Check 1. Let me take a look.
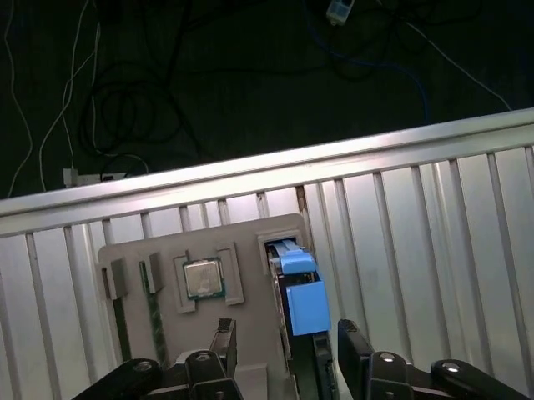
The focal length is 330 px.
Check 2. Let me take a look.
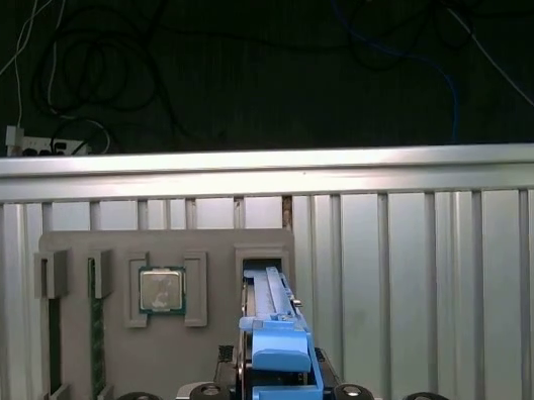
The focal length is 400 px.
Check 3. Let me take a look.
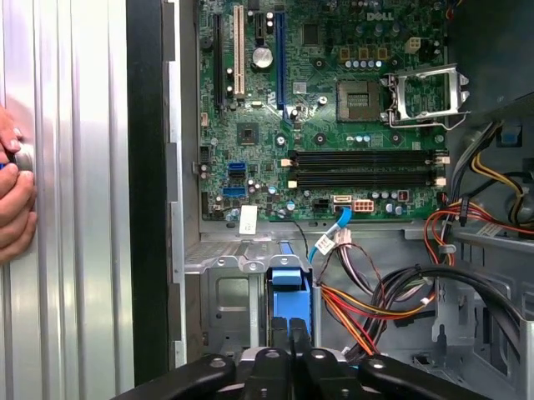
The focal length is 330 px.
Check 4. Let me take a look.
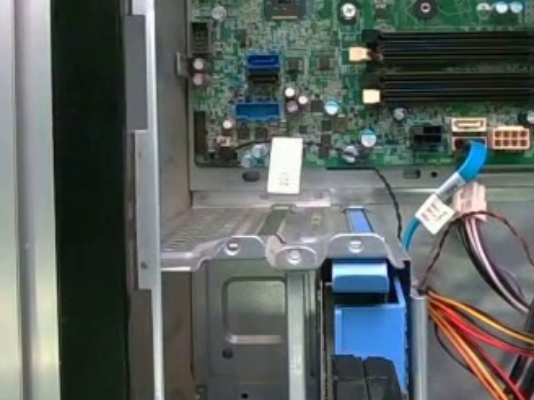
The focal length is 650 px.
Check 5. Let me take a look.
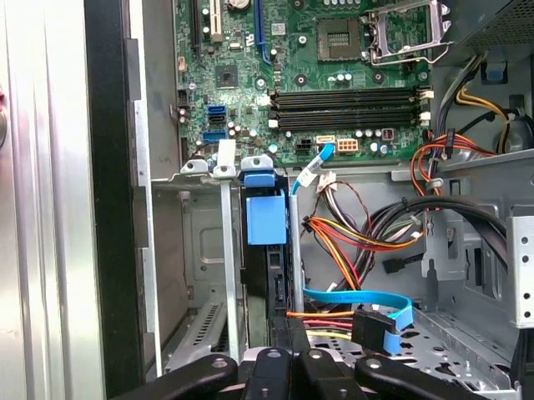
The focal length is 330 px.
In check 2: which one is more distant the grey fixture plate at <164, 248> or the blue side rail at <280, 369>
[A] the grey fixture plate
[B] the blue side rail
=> [A] the grey fixture plate
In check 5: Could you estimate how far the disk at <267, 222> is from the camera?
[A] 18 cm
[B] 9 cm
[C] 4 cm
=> [A] 18 cm
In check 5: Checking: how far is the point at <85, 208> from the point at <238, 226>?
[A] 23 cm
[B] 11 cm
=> [A] 23 cm
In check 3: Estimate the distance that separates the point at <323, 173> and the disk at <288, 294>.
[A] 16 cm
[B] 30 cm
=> [A] 16 cm
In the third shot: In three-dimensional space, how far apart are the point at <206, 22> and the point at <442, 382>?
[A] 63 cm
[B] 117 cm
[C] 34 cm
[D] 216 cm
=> [C] 34 cm
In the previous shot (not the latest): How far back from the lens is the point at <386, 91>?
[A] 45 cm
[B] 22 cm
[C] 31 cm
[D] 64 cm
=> [C] 31 cm
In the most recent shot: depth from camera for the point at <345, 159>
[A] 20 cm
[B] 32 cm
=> [B] 32 cm
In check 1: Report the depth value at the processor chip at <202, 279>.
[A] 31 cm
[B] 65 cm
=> [A] 31 cm
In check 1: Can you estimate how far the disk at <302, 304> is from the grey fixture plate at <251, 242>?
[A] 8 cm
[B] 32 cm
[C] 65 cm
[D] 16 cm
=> [D] 16 cm
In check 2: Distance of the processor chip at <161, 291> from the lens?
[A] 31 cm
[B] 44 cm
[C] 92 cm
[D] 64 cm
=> [A] 31 cm
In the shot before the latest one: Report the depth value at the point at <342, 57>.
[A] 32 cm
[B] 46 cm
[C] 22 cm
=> [A] 32 cm
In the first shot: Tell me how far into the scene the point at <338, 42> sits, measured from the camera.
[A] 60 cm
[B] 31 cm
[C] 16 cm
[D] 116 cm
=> [D] 116 cm
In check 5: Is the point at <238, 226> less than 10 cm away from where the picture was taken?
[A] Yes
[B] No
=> [B] No
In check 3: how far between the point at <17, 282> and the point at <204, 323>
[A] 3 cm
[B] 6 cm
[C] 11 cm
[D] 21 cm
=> [D] 21 cm
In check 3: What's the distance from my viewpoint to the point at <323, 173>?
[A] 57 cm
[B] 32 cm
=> [B] 32 cm
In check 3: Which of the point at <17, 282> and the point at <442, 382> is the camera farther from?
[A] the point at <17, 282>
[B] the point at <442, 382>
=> [A] the point at <17, 282>
